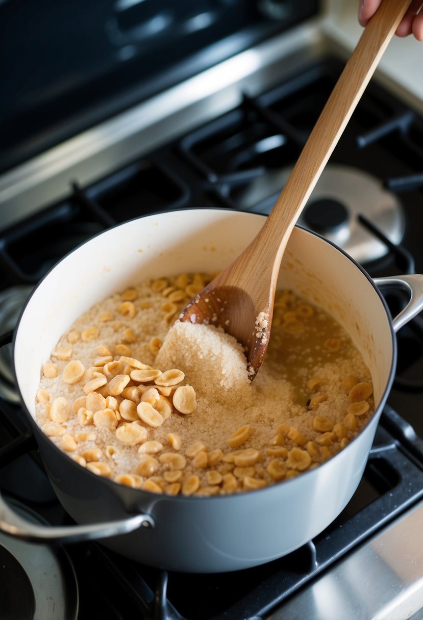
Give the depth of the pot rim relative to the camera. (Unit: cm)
Its depth is about 62.0 centimetres.
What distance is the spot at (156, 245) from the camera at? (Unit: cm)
Roughly 83.9 centimetres from the viewpoint.
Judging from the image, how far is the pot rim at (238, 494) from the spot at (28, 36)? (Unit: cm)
~49.3 centimetres
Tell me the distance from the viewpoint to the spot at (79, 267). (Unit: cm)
The camera is 80.6 centimetres from the spot at (79, 267).
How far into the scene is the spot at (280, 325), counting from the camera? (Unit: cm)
Around 83.9 centimetres.
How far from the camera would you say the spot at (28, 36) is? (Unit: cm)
91.2 centimetres or so.
